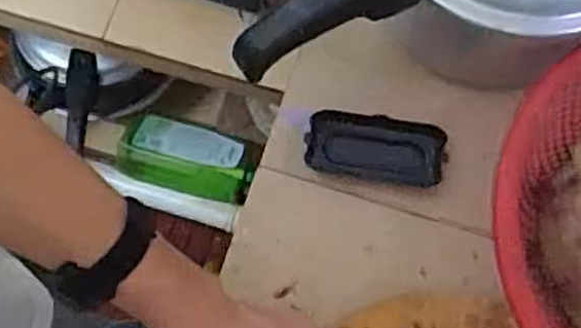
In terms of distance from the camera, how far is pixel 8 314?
521 millimetres

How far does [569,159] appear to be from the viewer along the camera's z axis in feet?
1.878

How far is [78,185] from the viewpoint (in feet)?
1.342

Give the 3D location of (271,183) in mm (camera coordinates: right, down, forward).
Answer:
(-15, 16, 614)

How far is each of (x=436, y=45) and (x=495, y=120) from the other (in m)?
0.080

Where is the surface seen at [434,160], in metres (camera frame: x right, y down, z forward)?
(0.115, -0.002, 0.596)

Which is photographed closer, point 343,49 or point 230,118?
point 343,49

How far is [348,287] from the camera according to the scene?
0.591m

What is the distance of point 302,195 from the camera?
61.0 centimetres

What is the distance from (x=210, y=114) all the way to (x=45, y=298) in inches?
30.88

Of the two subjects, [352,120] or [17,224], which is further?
[352,120]

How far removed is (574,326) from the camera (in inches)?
21.84

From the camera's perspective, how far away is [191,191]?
1.287 meters

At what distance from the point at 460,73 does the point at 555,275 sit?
186mm

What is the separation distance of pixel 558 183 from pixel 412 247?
123 mm

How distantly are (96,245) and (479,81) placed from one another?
35.0 centimetres

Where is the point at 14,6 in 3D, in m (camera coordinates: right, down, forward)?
(-0.279, -0.160, 0.773)

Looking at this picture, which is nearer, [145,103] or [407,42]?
[407,42]

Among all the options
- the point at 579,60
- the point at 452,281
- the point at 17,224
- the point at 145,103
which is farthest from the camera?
the point at 145,103

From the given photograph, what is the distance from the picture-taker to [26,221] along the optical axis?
40.2 cm

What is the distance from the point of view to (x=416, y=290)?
586mm

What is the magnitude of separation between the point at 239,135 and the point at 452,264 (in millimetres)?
767

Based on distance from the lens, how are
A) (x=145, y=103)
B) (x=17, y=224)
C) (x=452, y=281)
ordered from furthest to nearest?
(x=145, y=103), (x=452, y=281), (x=17, y=224)
